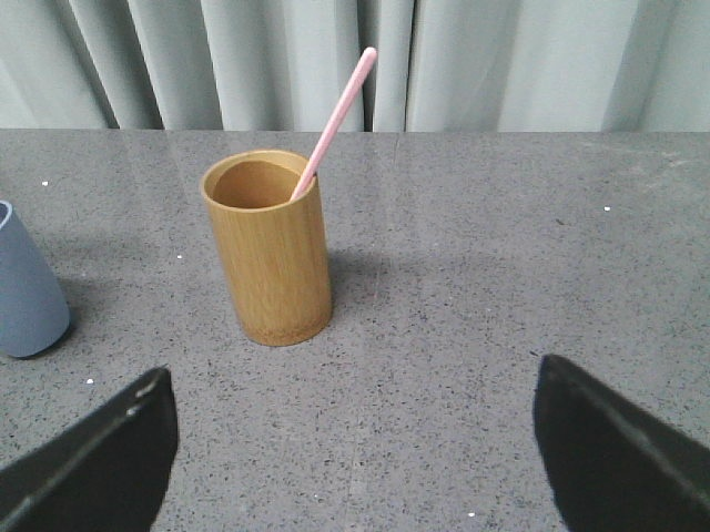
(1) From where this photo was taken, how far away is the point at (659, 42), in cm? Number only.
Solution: 62.2
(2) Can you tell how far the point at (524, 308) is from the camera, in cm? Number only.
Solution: 44.3
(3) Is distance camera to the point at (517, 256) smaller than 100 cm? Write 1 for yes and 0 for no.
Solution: 1
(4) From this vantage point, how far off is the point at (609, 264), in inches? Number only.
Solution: 18.9
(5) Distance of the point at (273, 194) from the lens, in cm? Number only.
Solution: 41.4
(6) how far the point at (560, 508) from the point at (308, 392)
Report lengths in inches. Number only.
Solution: 11.7
